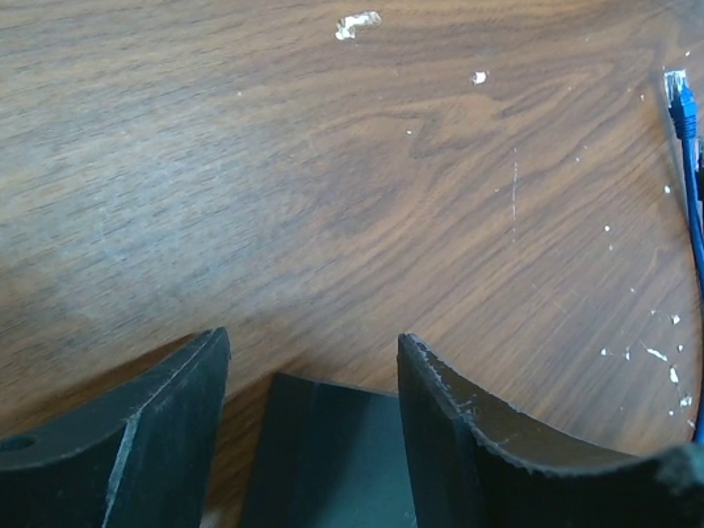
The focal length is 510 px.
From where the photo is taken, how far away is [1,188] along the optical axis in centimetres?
12.1

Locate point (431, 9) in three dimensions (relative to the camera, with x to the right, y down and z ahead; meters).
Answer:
(0.033, -0.105, 0.211)

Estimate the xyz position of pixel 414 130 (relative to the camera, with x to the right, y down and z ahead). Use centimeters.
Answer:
(2.4, -5.3, 20.2)

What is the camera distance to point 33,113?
12.5cm

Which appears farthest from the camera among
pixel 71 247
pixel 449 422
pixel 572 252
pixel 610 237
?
pixel 610 237

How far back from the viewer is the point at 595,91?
0.932 feet

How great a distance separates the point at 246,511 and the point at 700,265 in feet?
1.112

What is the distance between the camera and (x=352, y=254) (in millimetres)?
182

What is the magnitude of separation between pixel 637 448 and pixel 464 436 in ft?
0.894

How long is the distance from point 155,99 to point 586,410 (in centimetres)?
24.7

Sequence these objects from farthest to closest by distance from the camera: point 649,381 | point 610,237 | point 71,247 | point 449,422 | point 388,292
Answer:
point 649,381
point 610,237
point 388,292
point 71,247
point 449,422

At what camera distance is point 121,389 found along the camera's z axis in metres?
0.097

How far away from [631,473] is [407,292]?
0.156 metres

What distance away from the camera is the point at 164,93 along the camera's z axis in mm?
145

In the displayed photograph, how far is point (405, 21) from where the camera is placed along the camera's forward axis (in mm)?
202

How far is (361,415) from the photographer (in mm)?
149

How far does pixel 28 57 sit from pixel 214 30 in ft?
0.174

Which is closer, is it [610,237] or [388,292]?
[388,292]

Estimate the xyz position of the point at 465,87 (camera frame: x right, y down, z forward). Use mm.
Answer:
(49, -76, 221)

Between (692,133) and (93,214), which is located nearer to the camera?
(93,214)

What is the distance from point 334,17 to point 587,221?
17.3 centimetres

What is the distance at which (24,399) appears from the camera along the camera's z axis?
0.122 metres

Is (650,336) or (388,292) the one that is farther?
(650,336)
